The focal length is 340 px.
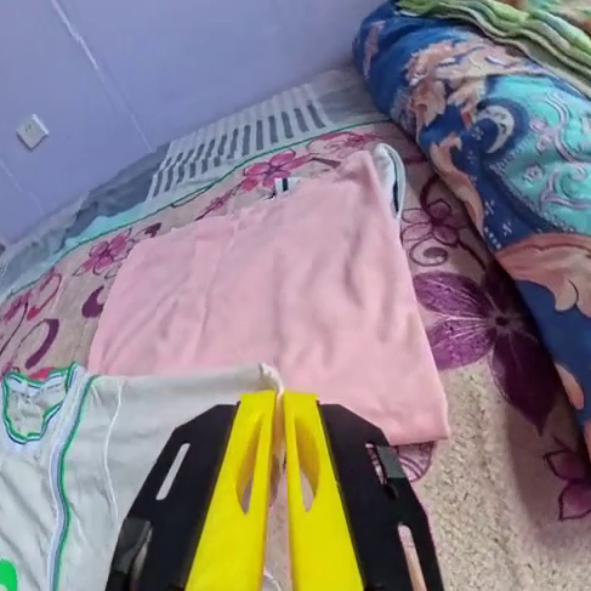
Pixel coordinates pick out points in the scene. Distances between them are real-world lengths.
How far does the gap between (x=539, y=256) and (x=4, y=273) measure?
4.719 ft

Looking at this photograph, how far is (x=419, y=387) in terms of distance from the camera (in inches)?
7.67

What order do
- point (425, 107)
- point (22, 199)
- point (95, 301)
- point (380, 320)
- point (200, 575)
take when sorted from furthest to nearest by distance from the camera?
point (22, 199) → point (95, 301) → point (425, 107) → point (380, 320) → point (200, 575)

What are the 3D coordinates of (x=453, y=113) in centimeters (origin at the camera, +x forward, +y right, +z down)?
(31.2, 15.4, -18.9)

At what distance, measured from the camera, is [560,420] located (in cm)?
16.8

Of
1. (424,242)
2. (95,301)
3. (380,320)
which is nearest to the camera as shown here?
(380,320)

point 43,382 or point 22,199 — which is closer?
point 43,382

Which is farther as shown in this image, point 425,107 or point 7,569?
point 425,107

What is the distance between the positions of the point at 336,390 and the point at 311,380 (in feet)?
0.062

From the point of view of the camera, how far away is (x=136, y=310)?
0.373m

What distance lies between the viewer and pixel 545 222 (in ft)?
0.618

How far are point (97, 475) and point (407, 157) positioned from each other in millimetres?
494

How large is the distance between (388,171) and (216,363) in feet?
0.833

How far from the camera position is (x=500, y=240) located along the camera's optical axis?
9.28 inches

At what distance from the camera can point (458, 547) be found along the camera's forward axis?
141 mm

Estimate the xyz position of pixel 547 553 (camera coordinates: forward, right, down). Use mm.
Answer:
(118, 141, 123)

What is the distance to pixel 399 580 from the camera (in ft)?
0.159

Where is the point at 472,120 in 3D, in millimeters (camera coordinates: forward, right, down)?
(276, 155, -164)

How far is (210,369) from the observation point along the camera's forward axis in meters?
0.255

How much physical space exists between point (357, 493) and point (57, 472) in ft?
1.050

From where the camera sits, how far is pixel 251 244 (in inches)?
14.45

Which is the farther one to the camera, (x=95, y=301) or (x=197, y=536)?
(x=95, y=301)
